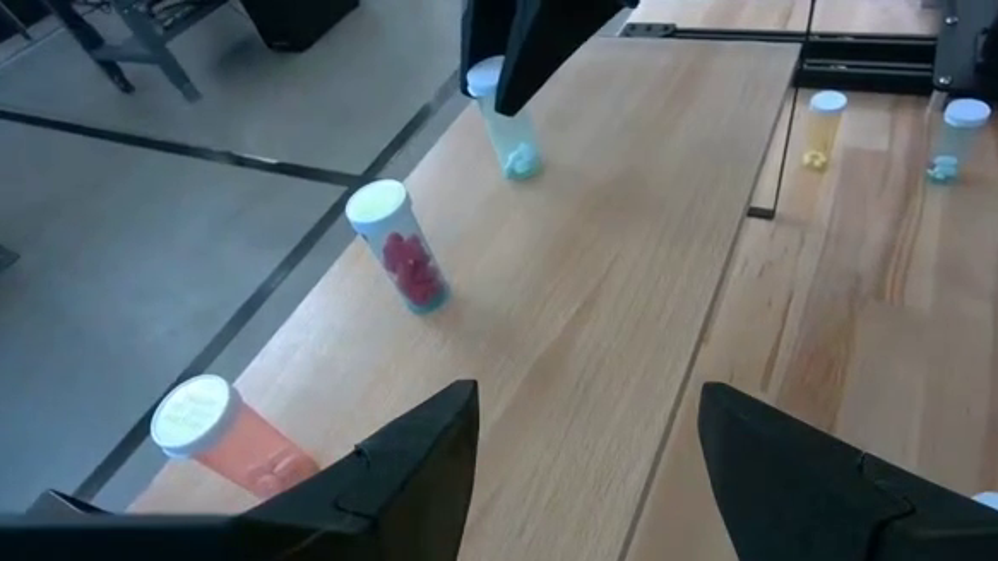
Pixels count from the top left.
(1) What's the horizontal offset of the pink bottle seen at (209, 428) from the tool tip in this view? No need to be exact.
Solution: Left 5in.
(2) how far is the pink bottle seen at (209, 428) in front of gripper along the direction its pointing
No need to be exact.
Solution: Roughly 2in.
